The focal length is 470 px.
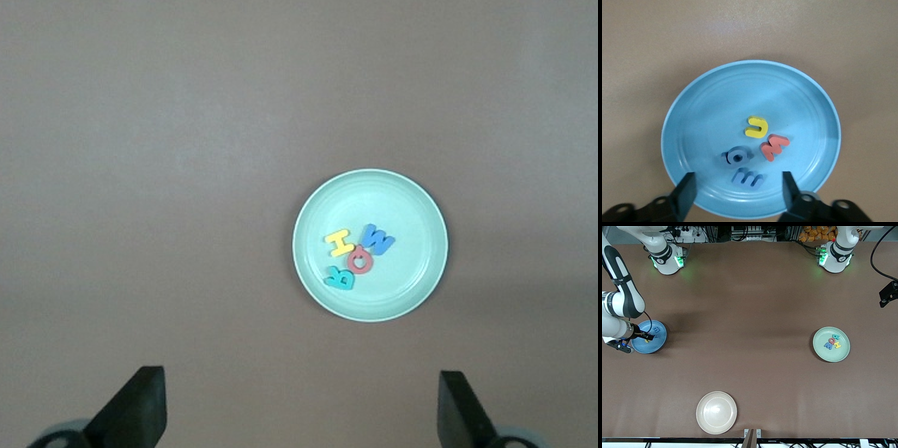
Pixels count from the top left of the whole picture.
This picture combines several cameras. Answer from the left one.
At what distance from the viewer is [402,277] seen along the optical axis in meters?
0.612

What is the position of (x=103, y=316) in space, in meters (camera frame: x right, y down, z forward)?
(-0.274, 0.131, 0.673)

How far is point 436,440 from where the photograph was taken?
633 mm

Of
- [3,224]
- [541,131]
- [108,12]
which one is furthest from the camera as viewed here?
[3,224]

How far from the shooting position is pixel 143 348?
67.1 centimetres

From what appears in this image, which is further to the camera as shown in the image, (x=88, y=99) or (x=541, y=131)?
(x=88, y=99)

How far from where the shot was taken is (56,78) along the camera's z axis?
0.648 metres

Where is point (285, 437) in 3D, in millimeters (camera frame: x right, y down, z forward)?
(-18, 302, 659)

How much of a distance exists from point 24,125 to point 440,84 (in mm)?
566

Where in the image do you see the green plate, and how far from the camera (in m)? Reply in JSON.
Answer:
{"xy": [408, 215], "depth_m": 0.606}

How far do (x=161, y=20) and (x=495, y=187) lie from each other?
1.625 ft

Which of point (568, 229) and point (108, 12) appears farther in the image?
point (108, 12)

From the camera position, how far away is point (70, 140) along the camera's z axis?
654mm

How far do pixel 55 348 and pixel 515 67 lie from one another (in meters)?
0.740

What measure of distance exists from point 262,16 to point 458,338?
1.654 feet

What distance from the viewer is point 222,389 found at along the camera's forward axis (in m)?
0.664

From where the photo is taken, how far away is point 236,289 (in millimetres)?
648

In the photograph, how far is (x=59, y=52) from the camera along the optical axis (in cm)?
64.4
